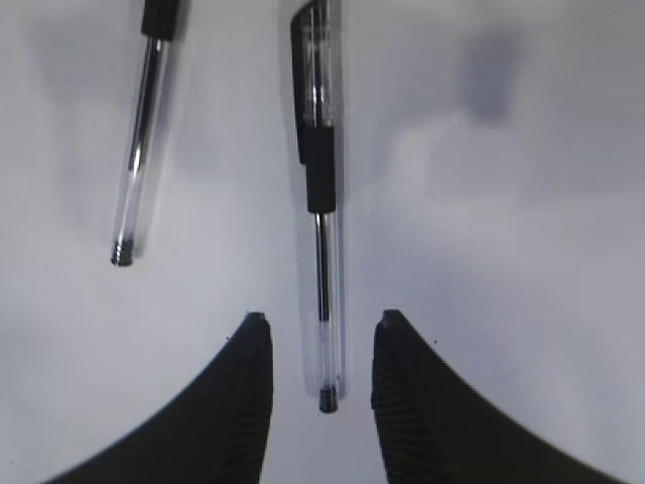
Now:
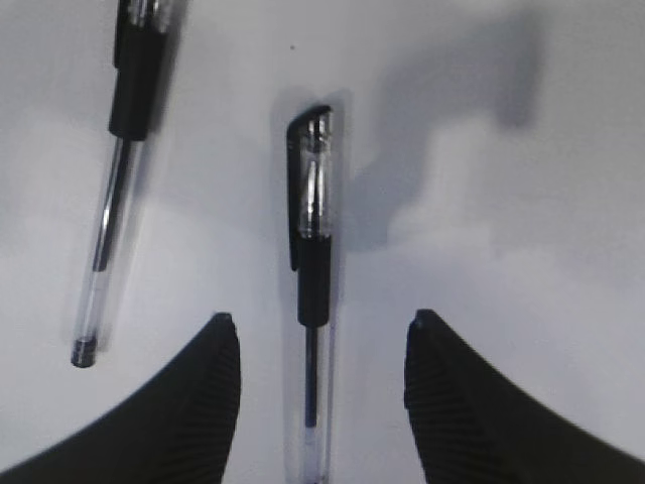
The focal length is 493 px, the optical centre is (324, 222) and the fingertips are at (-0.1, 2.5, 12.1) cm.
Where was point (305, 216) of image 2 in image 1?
[308, 101]
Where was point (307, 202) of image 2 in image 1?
[311, 89]
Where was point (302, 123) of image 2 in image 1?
[304, 11]
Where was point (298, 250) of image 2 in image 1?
[305, 142]
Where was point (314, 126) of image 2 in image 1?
[314, 13]
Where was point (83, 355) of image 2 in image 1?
[121, 253]
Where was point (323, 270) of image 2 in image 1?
[327, 157]
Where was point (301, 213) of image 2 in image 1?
[305, 98]
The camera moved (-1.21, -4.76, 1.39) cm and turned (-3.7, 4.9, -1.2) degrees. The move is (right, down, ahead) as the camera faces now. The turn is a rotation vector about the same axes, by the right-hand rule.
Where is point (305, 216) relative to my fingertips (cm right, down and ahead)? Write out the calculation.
Same point in image 1: (308, 101)
Lens distortion: small
Without the rotation = (308, 101) rotated by (3.7, -4.9, 1.2) degrees = (268, 65)
Shift in y = 65 − 216 = -151 px
Pixels from centre = 65 − 222 = -157 px
Depth = (focal length × move down − pixels from centre × move ahead) / shift = (493 × (-4.76) − (-157) × 1.39) / (-151) = (-2346.68 − (-218.23)) / (-151) = -2128.45 / (-151) = 14.1 cm
Right of the camera = (x − centre x) × depth / focal length = (305 − 324) × 14.1 / 493 = -0.5 cm
Down from the camera = (y − centre y) × depth / focal length = (216 − 222) × 14.1 / 493 = -0.2 cm
From the fingertips = (right, down, depth) − fingertips = (-0.5, -0.2, 14.1) − (-0.1, 2.5, 12.1) = (-0.4, -2.7, 2.0) cm
Is that point where the fingertips would close? no
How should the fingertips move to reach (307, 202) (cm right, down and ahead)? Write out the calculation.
Same point in image 1: (311, 89)
Lens distortion: small
Without the rotation = (311, 89) rotated by (3.7, -4.9, 1.2) degrees = (271, 53)
Shift in y = 53 − 202 = -149 px
Pixels from centre = 53 − 222 = -169 px
Depth = (focal length × move down − pixels from centre × move ahead) / shift = (493 × (-4.76) − (-169) × 1.39) / (-149) = (-2346.68 − (-234.91)) / (-149) = -2111.77 / (-149) = 14.2 cm
Right of the camera = (x − centre x) × depth / focal length = (307 − 324) × 14.2 / 493 = -0.5 cm
Down from the camera = (y − centre y) × depth / focal length = (202 − 222) × 14.2 / 493 = -0.6 cm
From the fingertips = (right, down, depth) − fingertips = (-0.5, -0.6, 14.2) − (-0.1, 2.5, 12.1) = (-0.4, -3.1, 2.1) cm
Is that point where the fingertips would close? no
